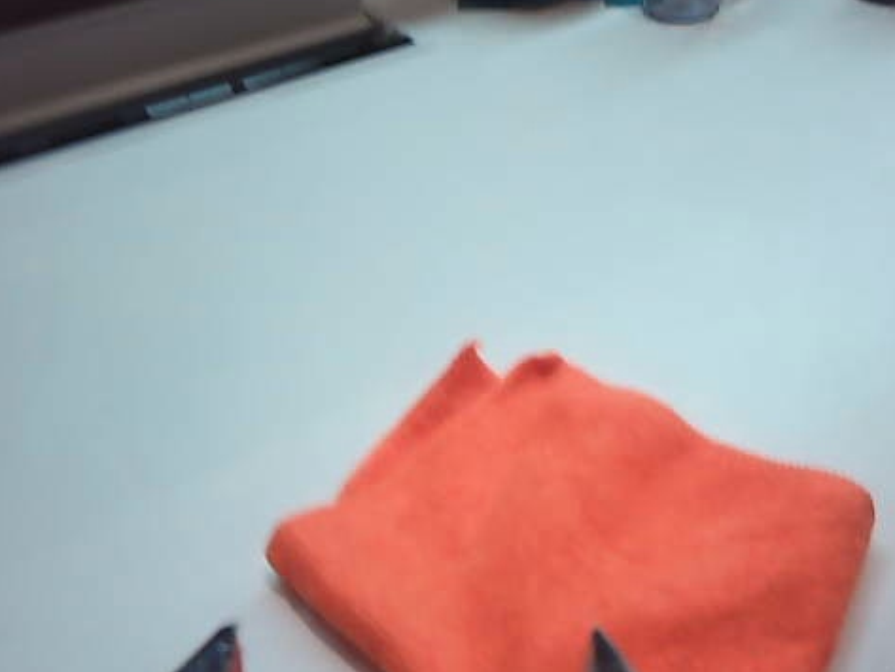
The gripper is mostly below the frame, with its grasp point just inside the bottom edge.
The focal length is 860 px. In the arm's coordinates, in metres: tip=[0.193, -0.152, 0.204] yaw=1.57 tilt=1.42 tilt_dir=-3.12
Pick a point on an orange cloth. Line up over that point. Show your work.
Orange cloth: at (598, 565)
Where the gripper would land: below the image
Offset right in the image ~ 0.028 m
Offset up in the image ~ 0.133 m
Image right, in the arm's axes = (cos(yaw), sin(yaw)) = (cos(1.57), sin(1.57)) = (0.001, 1.000)
Image up, in the arm's axes = (-sin(yaw), cos(yaw)) = (-1.000, 0.001)
Move = offset right * image right + offset up * image up = 0.028 * (0.001, 1.000) + 0.133 * (-1.000, 0.001) = (-0.133, 0.028) m
New position = tip + move = (0.193, -0.152) + (-0.133, 0.028) = (0.060, -0.124) m
Length of the move = sqrt((-0.133)**2 + 0.028**2) = 0.136 m
Lined up before the move (within 0.02 m)? 0.136 >= 0.02, so no
